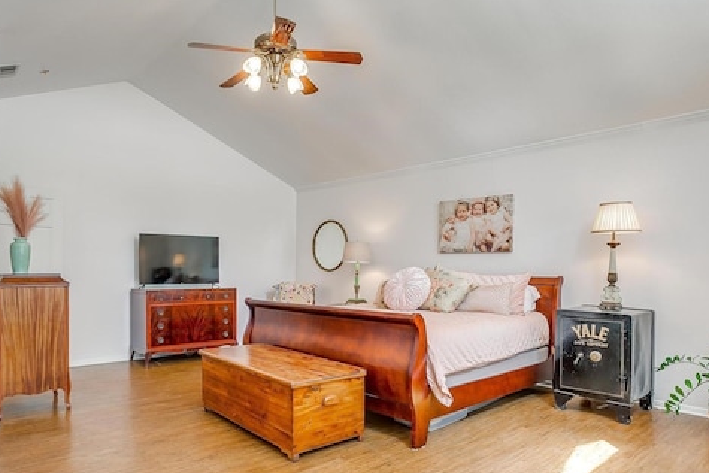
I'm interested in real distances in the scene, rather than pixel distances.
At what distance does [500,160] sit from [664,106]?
4.85 ft

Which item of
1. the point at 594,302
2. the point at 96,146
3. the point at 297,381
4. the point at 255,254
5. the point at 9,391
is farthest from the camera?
the point at 255,254

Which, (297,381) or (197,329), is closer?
(297,381)

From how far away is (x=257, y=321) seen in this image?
14.5 feet

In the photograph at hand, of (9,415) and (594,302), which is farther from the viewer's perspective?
(594,302)

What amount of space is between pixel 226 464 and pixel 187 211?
421 centimetres

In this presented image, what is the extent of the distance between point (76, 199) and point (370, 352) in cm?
405

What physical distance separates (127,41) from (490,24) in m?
3.05

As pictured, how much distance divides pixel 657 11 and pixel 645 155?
1337mm

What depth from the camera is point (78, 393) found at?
4.11m

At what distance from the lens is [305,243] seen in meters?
7.30

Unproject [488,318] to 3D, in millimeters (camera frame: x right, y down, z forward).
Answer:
(1071, 665, 3948)

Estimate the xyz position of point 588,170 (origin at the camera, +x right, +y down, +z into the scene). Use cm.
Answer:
(206, -57, 448)

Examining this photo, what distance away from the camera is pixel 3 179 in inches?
194

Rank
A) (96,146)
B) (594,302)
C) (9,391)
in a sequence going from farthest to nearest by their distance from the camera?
(96,146)
(594,302)
(9,391)

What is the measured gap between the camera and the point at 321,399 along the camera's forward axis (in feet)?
9.40

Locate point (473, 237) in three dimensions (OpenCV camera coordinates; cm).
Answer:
(125, 3, 523)

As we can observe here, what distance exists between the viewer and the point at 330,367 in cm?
313

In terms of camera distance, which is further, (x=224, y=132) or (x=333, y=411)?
(x=224, y=132)

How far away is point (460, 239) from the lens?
5.34 metres

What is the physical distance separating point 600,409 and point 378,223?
325cm

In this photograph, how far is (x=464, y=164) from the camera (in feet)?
17.6

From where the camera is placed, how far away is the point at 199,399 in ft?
13.1
